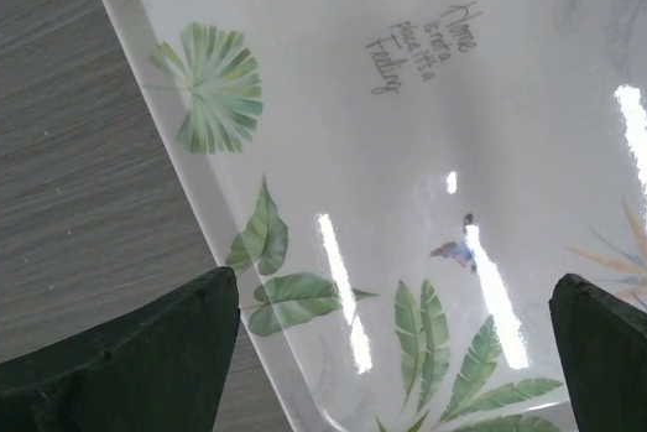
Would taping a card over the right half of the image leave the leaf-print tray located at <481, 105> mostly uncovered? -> No
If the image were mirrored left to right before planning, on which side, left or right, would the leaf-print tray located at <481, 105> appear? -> Left
